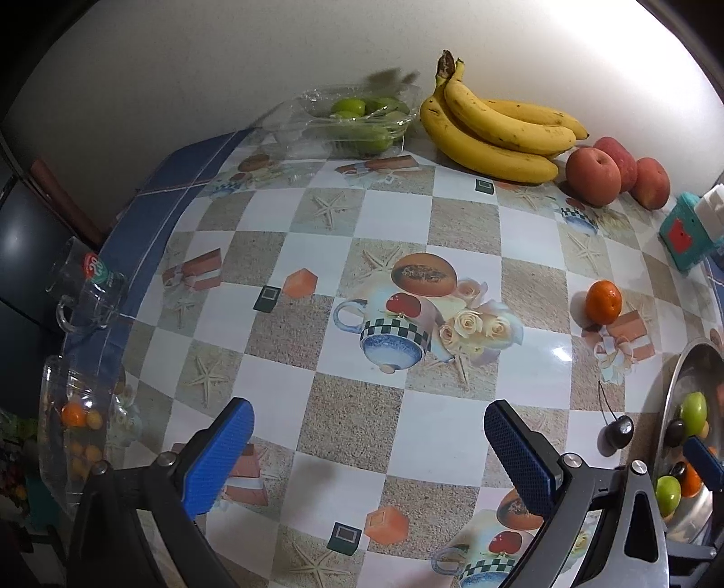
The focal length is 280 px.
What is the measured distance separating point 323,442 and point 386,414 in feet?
0.161

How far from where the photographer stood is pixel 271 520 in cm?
15.9

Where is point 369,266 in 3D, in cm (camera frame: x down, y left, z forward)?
(-4.4, -0.3, 23.2)

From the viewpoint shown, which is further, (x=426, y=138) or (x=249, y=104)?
(x=249, y=104)

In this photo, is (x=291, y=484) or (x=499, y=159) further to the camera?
(x=499, y=159)

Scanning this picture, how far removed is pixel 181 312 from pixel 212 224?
0.369ft

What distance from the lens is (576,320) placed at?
0.618 ft

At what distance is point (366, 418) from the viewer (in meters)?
0.186

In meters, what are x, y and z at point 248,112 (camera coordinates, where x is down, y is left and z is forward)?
(-0.371, 0.212, 0.366)

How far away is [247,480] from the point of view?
17.4 centimetres

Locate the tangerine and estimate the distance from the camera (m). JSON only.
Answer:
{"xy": [603, 301], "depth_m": 0.164}

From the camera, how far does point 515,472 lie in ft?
0.251

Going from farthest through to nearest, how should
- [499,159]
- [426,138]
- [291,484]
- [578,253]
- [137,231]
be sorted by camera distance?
[137,231] > [426,138] > [499,159] > [578,253] > [291,484]

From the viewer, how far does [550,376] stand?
0.580 feet

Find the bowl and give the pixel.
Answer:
(679, 375)

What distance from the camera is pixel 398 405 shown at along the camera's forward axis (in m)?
0.187

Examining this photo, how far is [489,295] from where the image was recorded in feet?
0.684

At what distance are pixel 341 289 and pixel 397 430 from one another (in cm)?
11.9

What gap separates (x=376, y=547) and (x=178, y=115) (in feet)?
2.406
